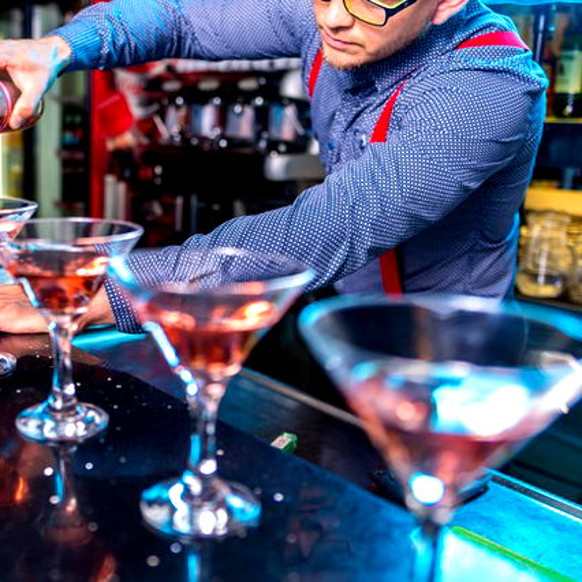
(1) How long is the martini glass at 206,361 in reality?
(1) 50cm
(2) 21cm
(3) 32cm
Solution: 2
(2) Could you check which is nearer to the camera, the glass jar at 545,257 or the martini glass at 206,361?
(1) the martini glass
(2) the glass jar
Solution: 1
